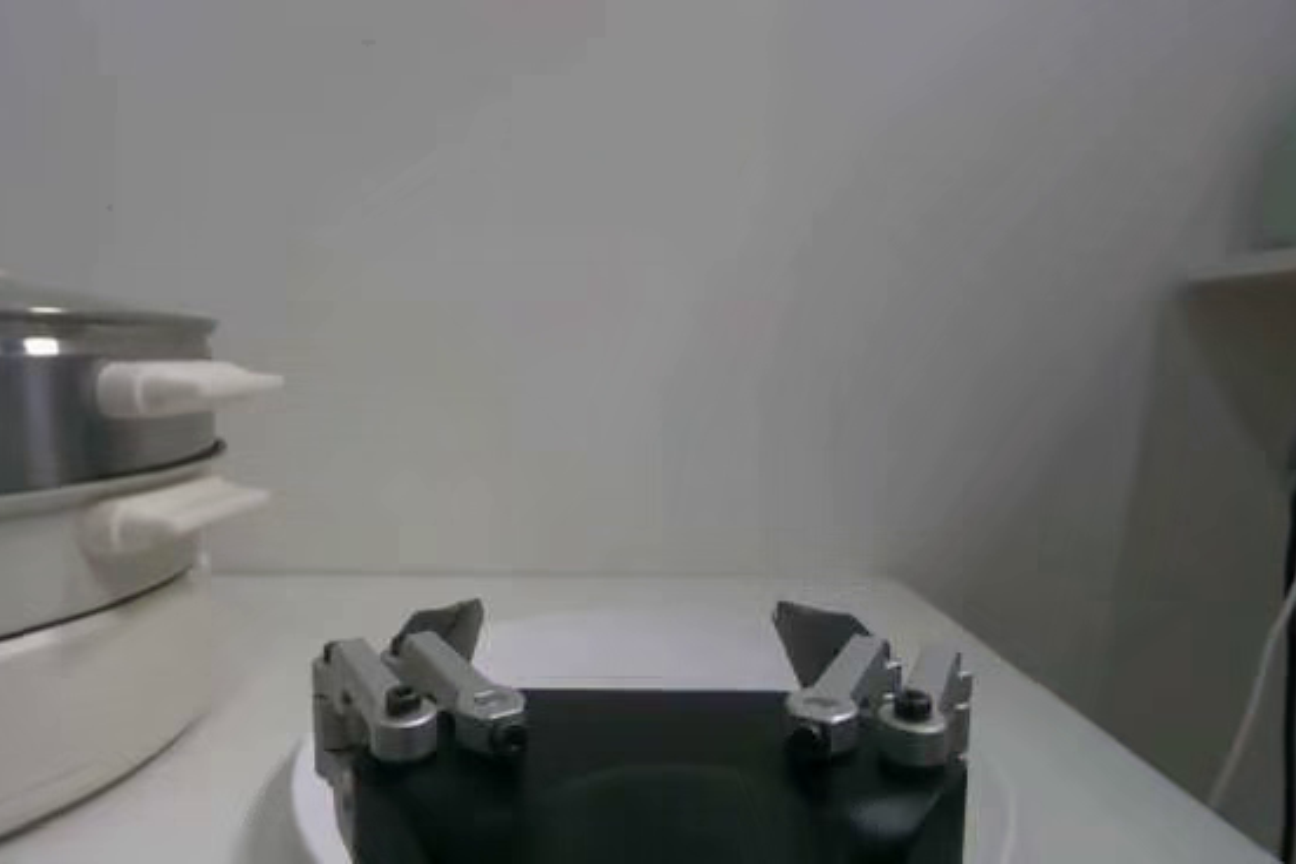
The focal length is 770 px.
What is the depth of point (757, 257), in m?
0.68
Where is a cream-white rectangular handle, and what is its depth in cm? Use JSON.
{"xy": [146, 388], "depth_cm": 33.0}
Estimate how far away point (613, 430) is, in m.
0.70
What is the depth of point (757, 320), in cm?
68.7
